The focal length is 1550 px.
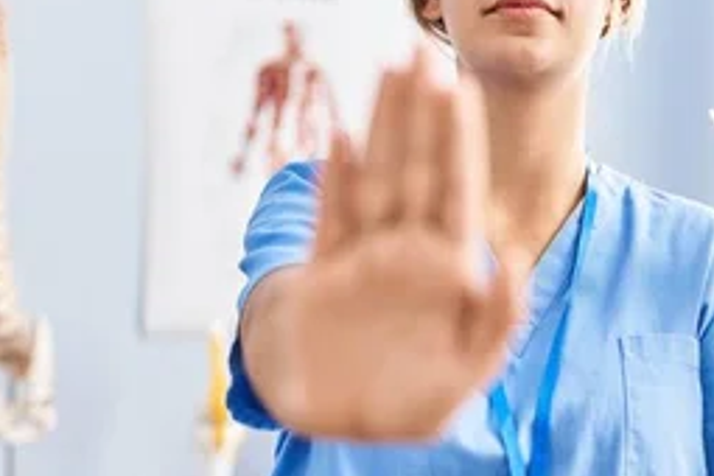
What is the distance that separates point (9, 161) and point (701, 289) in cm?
191

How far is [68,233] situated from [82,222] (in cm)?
3

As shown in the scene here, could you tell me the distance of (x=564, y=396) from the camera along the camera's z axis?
1057mm

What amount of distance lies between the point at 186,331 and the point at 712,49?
120 cm

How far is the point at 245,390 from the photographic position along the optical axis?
101 centimetres

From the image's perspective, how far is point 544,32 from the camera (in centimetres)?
100

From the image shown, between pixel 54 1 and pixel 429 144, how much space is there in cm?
238

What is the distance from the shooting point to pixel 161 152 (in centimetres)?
288

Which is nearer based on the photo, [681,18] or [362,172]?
[362,172]

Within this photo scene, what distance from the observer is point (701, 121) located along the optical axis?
3.15 metres

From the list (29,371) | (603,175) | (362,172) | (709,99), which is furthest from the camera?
(709,99)

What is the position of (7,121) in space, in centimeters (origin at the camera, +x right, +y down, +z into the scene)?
(-58, -19, 266)

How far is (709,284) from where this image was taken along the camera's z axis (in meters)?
1.11

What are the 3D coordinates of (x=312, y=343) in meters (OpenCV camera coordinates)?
(-0.02, 0.04, 0.57)

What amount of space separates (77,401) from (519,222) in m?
1.86

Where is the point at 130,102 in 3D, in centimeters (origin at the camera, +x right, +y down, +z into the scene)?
(-41, -24, 287)

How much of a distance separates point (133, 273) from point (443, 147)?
2373 mm

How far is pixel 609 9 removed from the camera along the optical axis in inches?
44.1

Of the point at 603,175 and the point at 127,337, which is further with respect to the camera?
the point at 127,337

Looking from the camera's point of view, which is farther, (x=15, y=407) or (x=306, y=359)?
(x=15, y=407)

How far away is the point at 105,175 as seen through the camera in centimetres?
286

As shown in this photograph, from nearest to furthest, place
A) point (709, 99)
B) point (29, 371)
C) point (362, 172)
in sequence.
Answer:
point (362, 172) → point (29, 371) → point (709, 99)

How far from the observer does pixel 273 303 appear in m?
0.83
